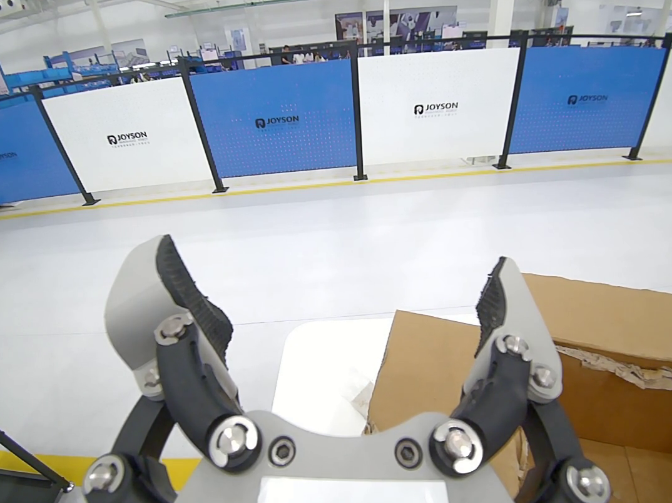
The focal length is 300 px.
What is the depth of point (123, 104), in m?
2.474
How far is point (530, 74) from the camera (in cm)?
248.1
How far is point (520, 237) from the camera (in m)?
1.898
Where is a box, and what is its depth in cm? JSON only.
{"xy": [663, 357], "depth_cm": 27.2}
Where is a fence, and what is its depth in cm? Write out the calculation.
Location: (438, 100)
Edge pixels: (348, 44), (358, 179)
Span in the image = √((358 − 348)² + (179 − 44)²) = 135 px
True span ≈ 112.4 cm
Distance = focal length × true span ÷ span in the image = 300 × 112.4 ÷ 135 = 249.8 cm
